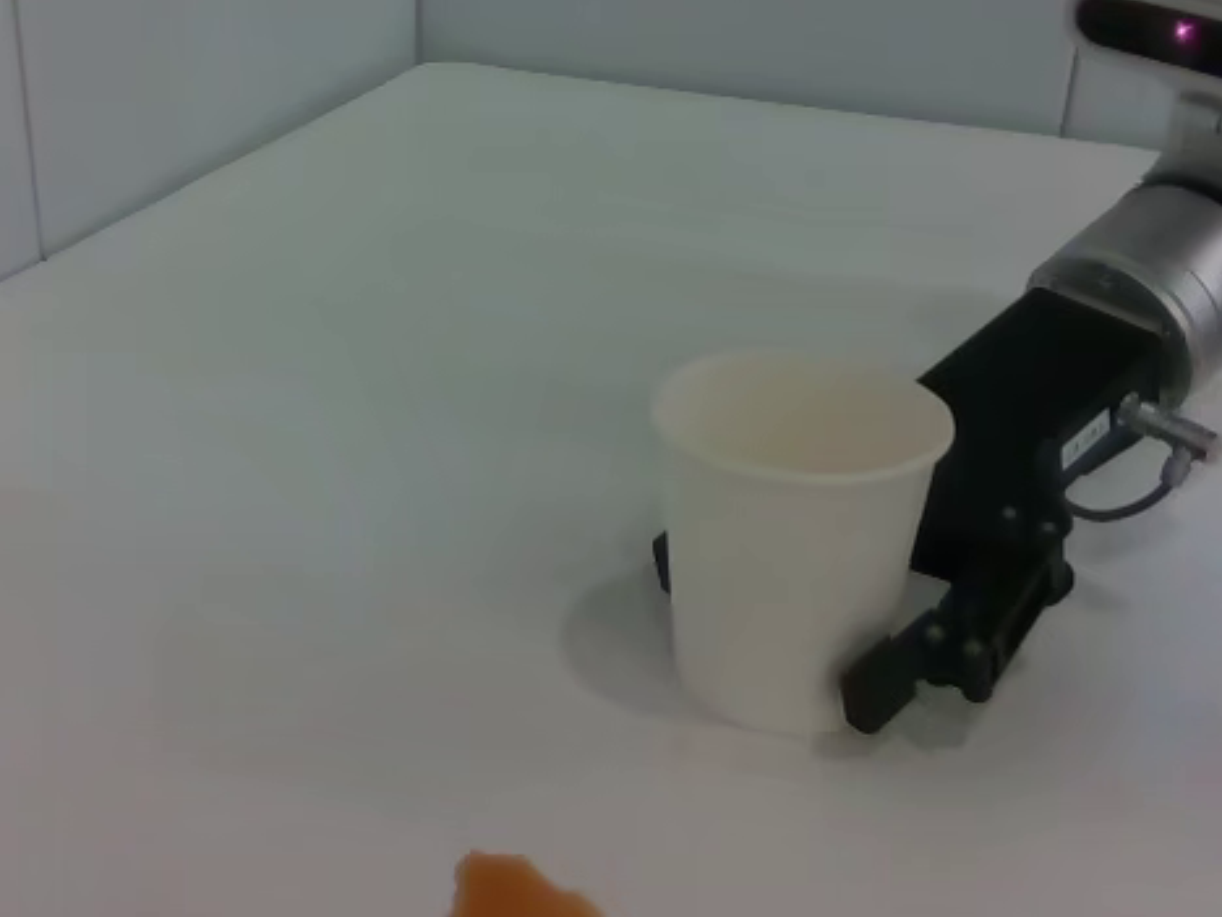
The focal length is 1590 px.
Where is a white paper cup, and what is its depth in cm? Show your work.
Pixel: (779, 612)
Edge pixels: (710, 706), (824, 358)
Span in pixels = √((824 − 710)² + (706 − 358)²) = 366 px
True span ≈ 9.7 cm
Distance from the camera = focal length × true span ÷ span in pixels = 1590 × 9.7 ÷ 366 = 42.1 cm
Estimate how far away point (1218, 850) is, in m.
0.38
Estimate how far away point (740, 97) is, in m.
0.97
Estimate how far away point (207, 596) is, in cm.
46.5
